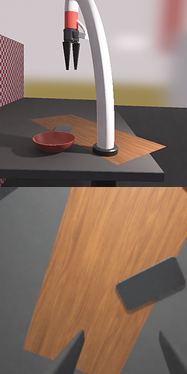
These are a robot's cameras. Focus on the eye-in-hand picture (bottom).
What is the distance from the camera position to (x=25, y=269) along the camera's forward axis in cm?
46.3

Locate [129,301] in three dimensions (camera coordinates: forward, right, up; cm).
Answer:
(40.9, 9.4, -5.4)

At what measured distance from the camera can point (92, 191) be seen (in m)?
0.40

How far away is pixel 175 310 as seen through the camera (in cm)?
39.6

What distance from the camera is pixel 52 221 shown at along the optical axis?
0.43 metres

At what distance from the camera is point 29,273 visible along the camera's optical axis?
18.20 inches

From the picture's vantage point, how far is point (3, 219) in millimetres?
455

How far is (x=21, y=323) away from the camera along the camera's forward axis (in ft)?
1.60

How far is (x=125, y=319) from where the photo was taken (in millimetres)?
425

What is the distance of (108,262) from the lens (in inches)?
16.38
